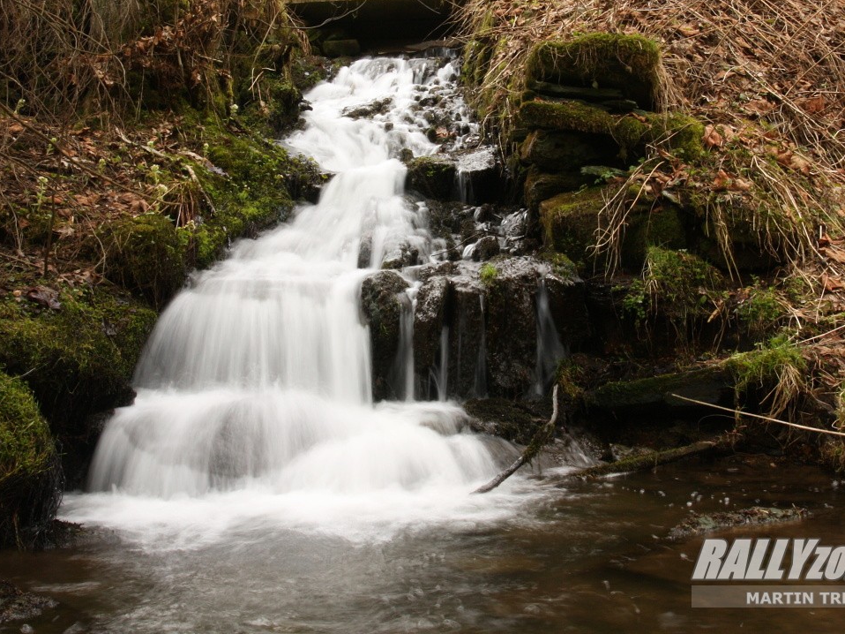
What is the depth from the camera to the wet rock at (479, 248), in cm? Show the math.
Opposite edges: (464, 258), (498, 240)
Physical span across the line of sight ≈ 40.0 cm
Span in the image = √((498 − 464)² + (258 − 240)²) = 38 px
Focal length ≈ 740 px
Distance = focal length × physical span / span in the image = 740 × 40.0 / 38 = 778.9 cm
